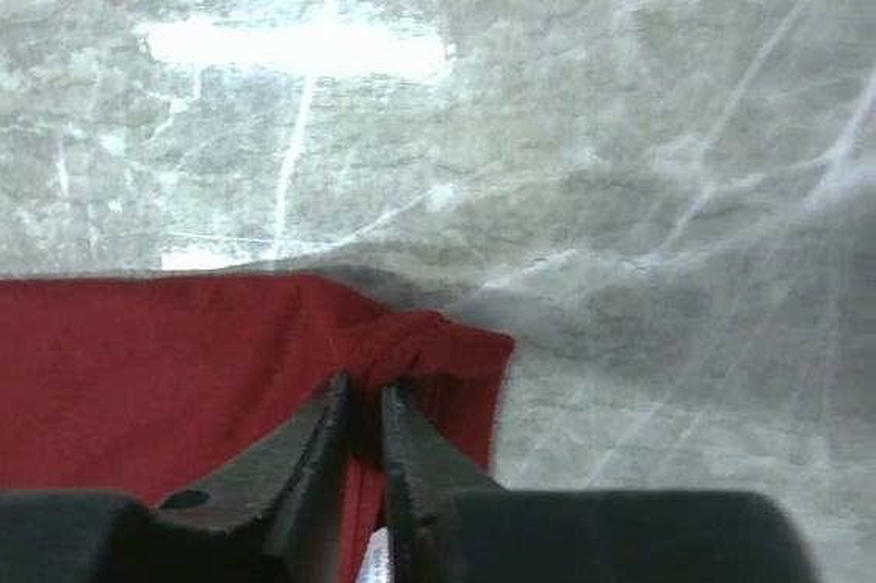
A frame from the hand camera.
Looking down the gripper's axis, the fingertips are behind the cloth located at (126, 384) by 0.032 m.
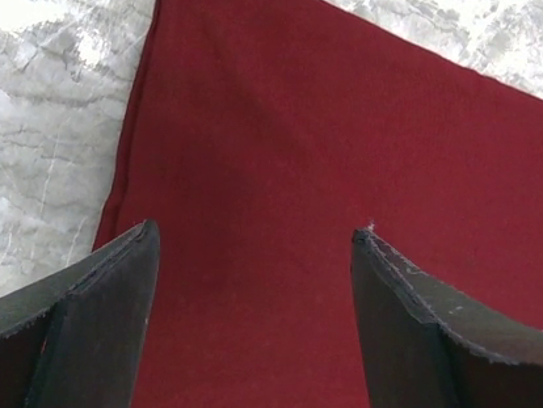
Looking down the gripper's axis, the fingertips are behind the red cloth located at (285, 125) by 0.105 m.
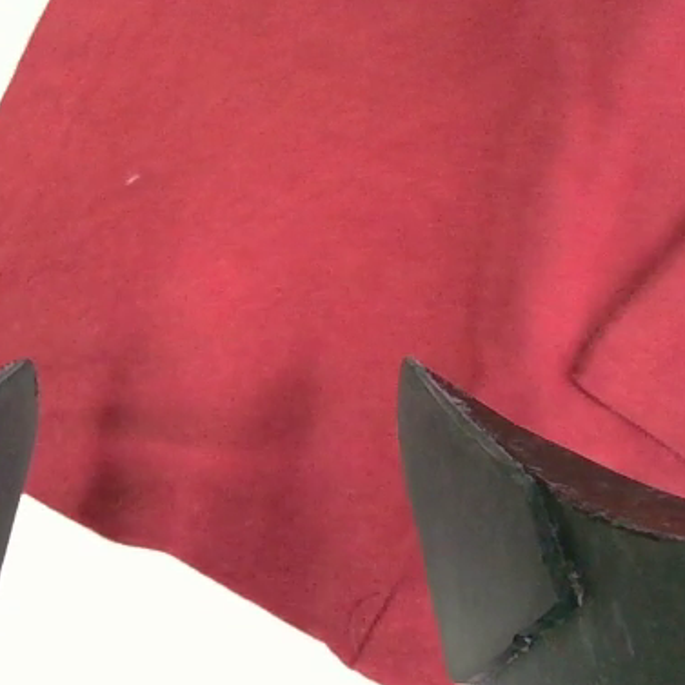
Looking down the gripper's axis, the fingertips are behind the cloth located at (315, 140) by 0.073 m.
